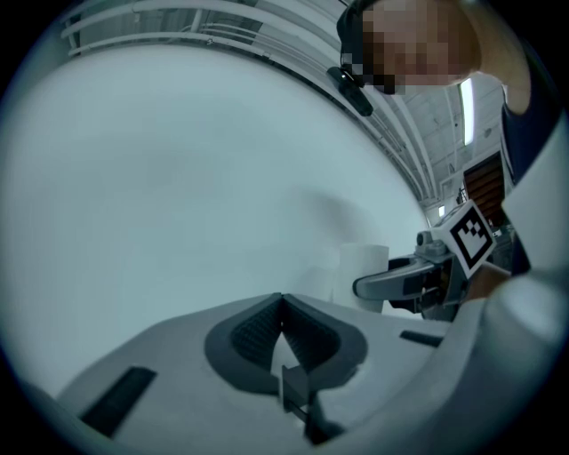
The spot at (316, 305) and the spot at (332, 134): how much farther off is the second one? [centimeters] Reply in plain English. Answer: That's about 37.6cm.
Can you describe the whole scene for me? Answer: A gripper with dark jaws faces a large, plain white surface, seen through a fisheye lens. On the right, another gripper with a black and white square marker is next to a white cylinder-like object. A person with a blurred face leans in at the top right, under a ceiling with pipes and a bright light.
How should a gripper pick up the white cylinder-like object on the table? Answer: Close the jaws gently around its sides and lift it straight up so it doesn't tip or get crushed.
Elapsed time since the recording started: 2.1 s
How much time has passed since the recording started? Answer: 2.1 s have passed since the recording started.
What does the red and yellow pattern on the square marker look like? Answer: It's black and white, not red and yellow.
